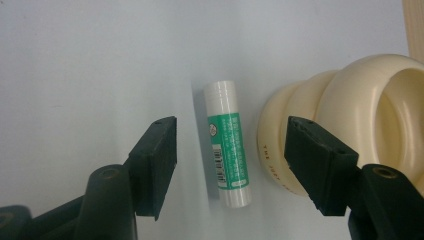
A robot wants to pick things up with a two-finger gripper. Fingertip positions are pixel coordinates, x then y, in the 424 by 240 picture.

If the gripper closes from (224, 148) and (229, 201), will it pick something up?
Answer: No

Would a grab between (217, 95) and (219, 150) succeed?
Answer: No

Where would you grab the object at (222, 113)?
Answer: [[195, 147], [245, 138]]

